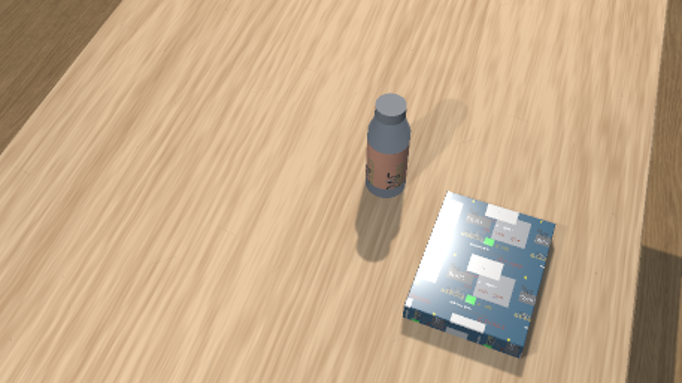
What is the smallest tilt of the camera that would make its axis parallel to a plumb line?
~37°
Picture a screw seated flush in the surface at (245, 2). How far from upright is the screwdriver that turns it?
~0°
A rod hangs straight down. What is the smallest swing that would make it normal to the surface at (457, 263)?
~0°
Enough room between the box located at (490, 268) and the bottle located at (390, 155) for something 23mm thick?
yes
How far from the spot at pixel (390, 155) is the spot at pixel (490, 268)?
~142mm
